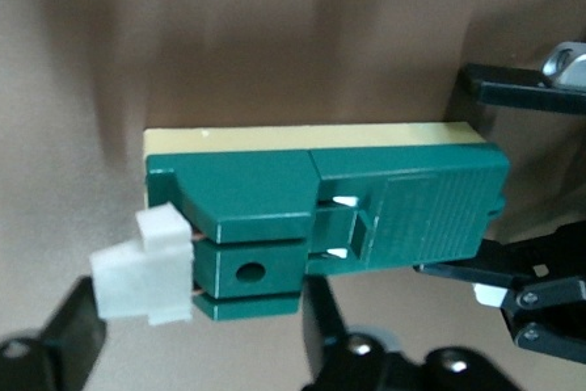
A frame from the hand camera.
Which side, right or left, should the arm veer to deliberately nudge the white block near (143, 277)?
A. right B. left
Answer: B.
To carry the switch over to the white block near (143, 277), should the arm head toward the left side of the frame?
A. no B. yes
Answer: B.
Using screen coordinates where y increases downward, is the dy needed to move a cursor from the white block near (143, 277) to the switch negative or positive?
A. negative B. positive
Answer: A.
